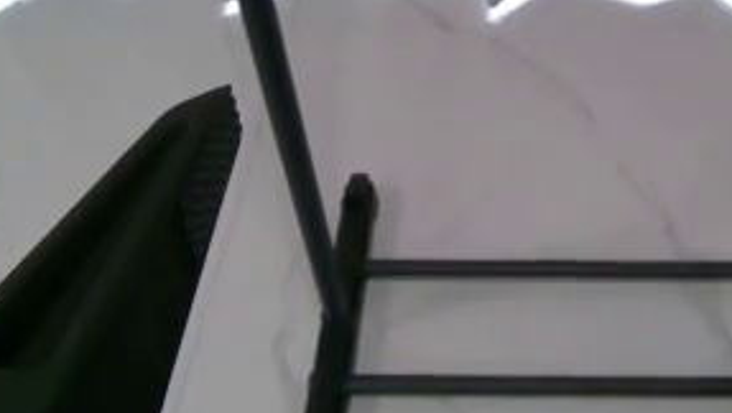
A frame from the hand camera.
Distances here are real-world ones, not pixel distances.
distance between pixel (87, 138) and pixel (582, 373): 0.721 m.
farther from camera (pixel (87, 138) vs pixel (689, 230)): Pixel (87, 138).
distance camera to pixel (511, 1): 1.250 m.
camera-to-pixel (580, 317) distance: 0.885 m.
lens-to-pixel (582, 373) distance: 0.843 m.
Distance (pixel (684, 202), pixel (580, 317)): 0.215 m.
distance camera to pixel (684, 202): 0.967 m.
